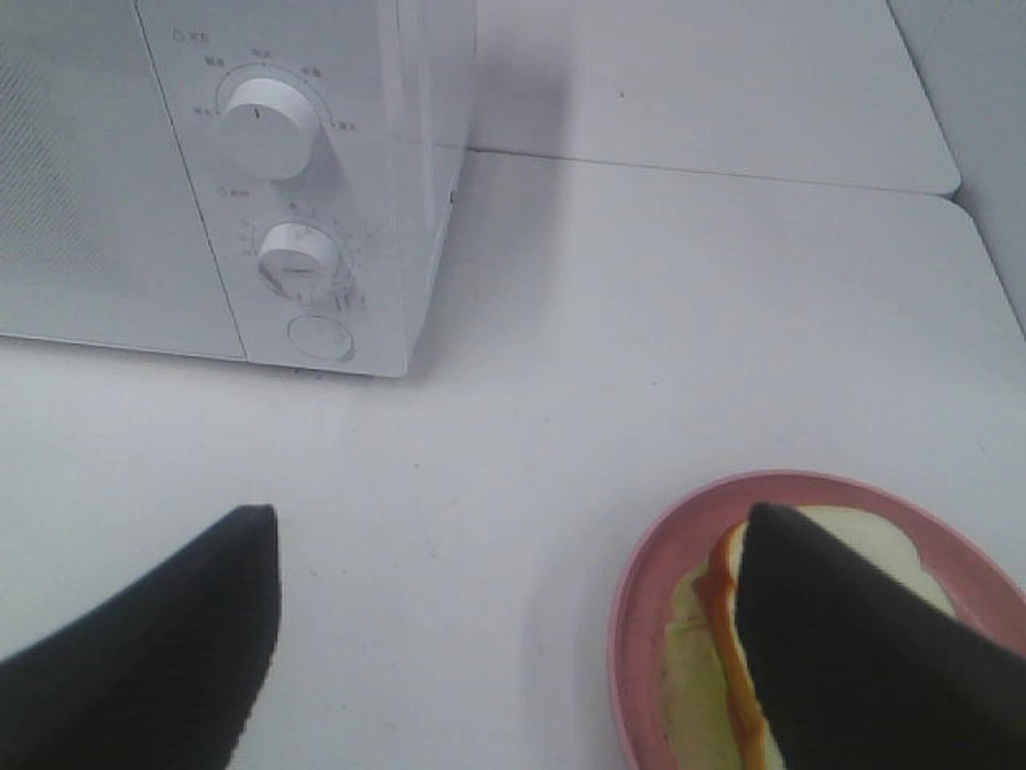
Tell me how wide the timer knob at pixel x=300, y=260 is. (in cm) 3.5 centimeters
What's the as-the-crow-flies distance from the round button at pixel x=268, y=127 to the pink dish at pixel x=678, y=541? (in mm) 264 millimeters
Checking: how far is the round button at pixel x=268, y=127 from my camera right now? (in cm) 31.8 centimeters
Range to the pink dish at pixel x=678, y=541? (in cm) 39.2 centimeters
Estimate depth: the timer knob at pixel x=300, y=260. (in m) 0.371 meters
